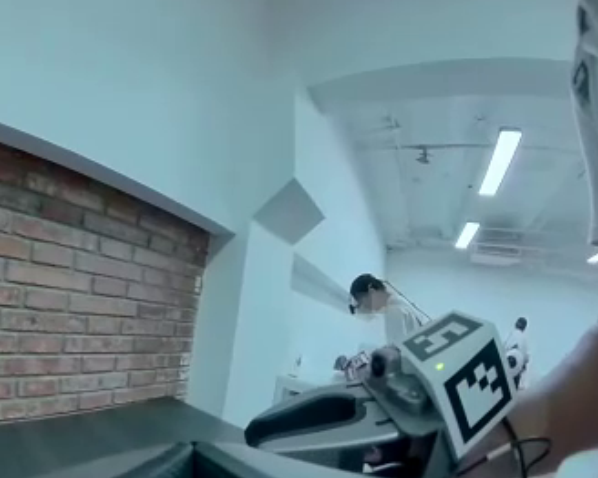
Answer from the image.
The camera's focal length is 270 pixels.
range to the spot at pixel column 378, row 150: 126.3 in.
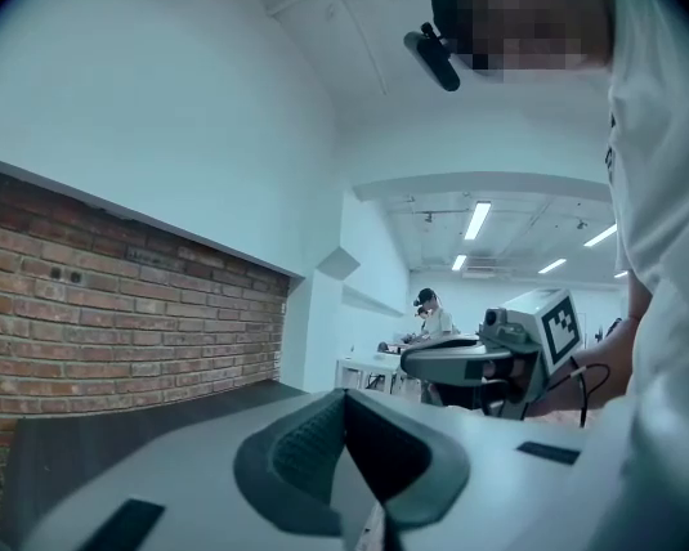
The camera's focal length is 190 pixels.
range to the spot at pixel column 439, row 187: 49.4 in.
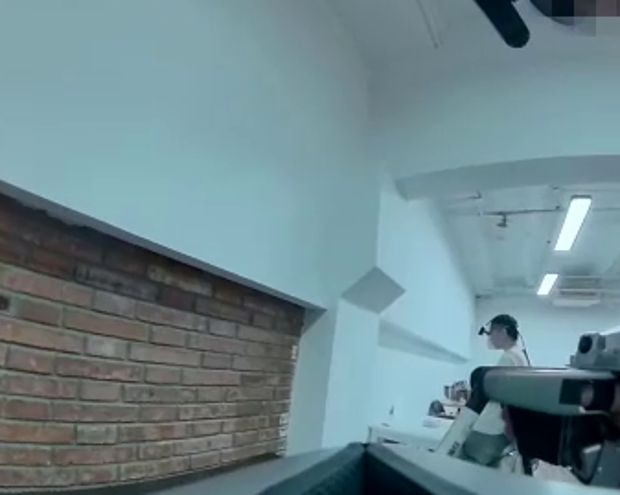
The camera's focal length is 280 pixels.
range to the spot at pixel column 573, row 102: 37.5 in.
